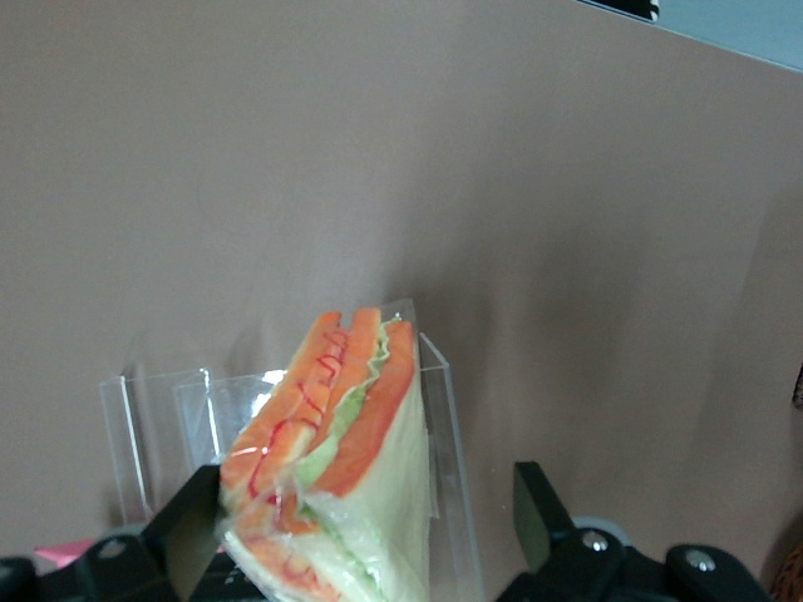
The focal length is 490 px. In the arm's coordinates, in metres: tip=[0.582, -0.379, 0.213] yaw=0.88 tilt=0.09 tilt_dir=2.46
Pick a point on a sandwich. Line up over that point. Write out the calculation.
Sandwich: at (333, 465)
Where the gripper would land: (376, 467)
Gap right in the image ≈ -0.011 m
Gap up in the image ≈ 0.009 m
Image right, in the arm's axes = (cos(yaw), sin(yaw)) = (cos(0.88), sin(0.88)) = (0.637, 0.771)
Image up, in the arm's axes = (-sin(yaw), cos(yaw)) = (-0.771, 0.637)
Move = gap right · image right + gap up · image up = -0.011 · (0.637, 0.771) + 0.009 · (-0.771, 0.637) = (-0.014, -0.003) m
Target = tip + move = (0.582, -0.379) + (-0.014, -0.003) = (0.568, -0.382) m
Distance to move = √((-0.014)² + (-0.003)²) = 0.014 m
Lined up before the move (within 0.02 m)? 0.014 < 0.02, so yes
